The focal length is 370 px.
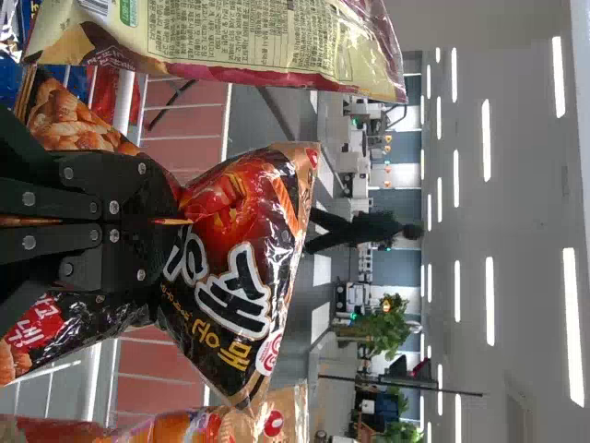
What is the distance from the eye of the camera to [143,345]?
0.280 meters

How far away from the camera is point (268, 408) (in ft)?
0.731

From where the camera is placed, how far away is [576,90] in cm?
23.1

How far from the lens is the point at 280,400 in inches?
8.98

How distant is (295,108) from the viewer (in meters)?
1.559

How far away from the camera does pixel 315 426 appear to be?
550.1cm

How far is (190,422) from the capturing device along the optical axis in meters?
0.208

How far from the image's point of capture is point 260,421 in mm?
218
